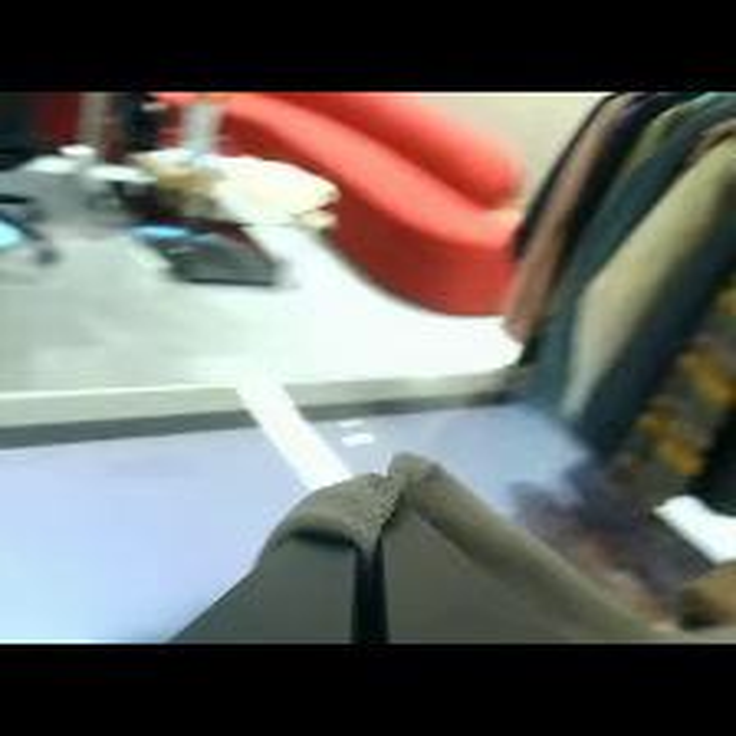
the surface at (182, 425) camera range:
1089 mm
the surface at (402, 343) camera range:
1449 mm
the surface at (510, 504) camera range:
1091 mm
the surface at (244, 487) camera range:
1007 mm
